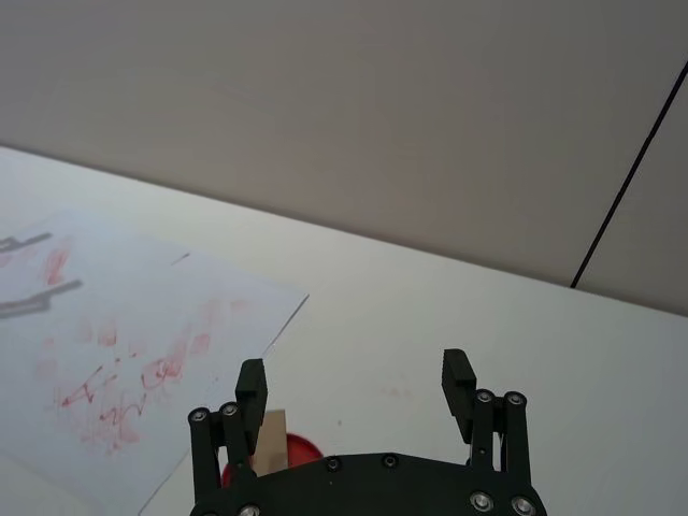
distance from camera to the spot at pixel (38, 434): 27.4 cm
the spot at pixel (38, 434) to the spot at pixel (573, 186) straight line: 45.9 cm
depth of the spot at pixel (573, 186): 38.1 cm
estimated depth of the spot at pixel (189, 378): 31.2 cm
